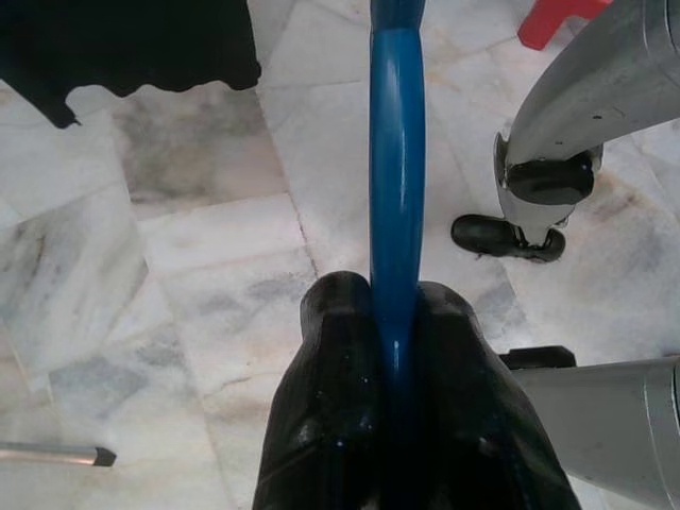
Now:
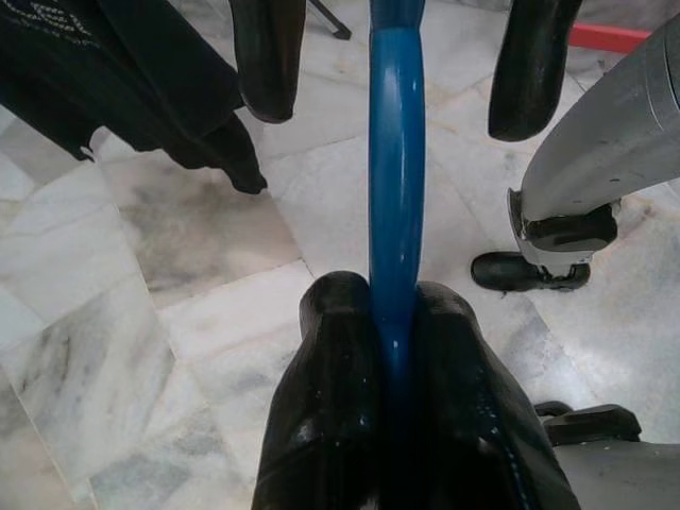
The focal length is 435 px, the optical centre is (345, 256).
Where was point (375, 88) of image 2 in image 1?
on the gripper
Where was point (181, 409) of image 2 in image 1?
[147, 320]
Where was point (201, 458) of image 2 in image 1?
[160, 369]
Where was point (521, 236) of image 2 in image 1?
[502, 185]
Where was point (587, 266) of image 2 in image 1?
[562, 238]
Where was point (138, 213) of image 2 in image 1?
[131, 122]
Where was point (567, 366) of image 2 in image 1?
[526, 332]
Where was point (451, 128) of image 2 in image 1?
[457, 87]
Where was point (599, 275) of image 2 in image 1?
[573, 253]
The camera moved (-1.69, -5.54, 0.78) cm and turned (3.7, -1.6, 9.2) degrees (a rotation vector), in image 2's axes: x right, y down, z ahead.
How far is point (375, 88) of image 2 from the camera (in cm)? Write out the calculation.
Match in image 1: it moves with the camera, so can't triangulate
Estimated depth ≈ 7.7 cm
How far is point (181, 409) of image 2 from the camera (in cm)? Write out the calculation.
Match in image 1: (147, 320)
Lens distortion: small
Without the rotation = (147, 320) rotated by (-3.7, 1.6, -9.2) degrees = (174, 378)
Parallax in y = 378 - 409 = -31 px
Pixels from centre = 378 - 256 = 122 px
Depth = (focal length · move down - pixels from centre · move ahead) / parallax = (435 · (-5.54) - 122 · 0.78) / (-31) = (-2409.9 - 95.16) / (-31) = -2505.06 / (-31) = 80.8 cm
